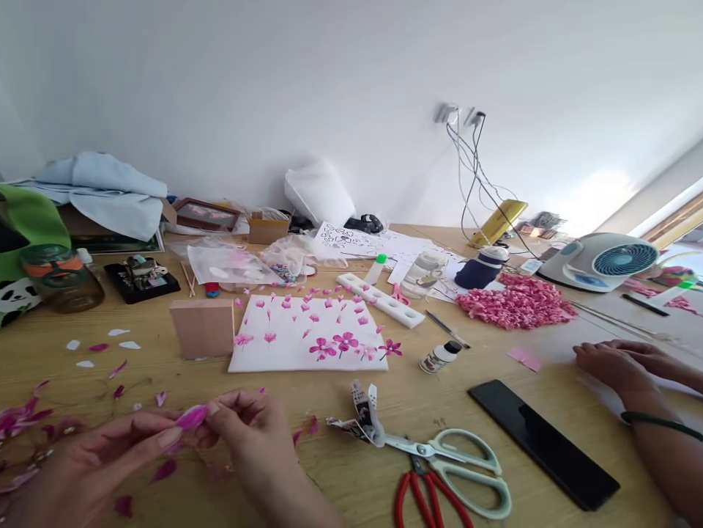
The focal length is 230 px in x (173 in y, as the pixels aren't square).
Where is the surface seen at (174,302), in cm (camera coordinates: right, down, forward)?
(-23.6, 6.9, 27.6)

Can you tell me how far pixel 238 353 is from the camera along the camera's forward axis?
0.352 m

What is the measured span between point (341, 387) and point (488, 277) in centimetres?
64.5

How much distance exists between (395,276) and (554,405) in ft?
1.533

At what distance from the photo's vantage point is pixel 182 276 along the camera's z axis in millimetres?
531

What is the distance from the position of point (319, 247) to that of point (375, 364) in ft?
1.760

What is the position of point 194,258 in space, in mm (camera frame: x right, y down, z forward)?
(-382, -17, 507)

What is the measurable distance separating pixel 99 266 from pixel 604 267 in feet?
5.228

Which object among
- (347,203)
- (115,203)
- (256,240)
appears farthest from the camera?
(347,203)

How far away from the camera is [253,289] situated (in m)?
0.516

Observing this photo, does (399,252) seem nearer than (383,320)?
No

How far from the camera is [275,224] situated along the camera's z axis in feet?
2.506

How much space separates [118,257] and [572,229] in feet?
8.493

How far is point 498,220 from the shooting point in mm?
1206

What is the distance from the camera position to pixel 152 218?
51.7cm

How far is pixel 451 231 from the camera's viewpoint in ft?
5.109

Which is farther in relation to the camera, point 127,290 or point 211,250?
point 211,250

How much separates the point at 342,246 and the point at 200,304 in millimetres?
628

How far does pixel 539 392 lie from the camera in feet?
1.554

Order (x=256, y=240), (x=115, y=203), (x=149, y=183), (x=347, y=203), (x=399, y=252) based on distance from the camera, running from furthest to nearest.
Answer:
(x=347, y=203)
(x=399, y=252)
(x=256, y=240)
(x=149, y=183)
(x=115, y=203)

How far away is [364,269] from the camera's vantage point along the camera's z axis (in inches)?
30.42

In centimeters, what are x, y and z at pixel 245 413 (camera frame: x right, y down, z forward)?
(-11.1, 20.8, 22.8)
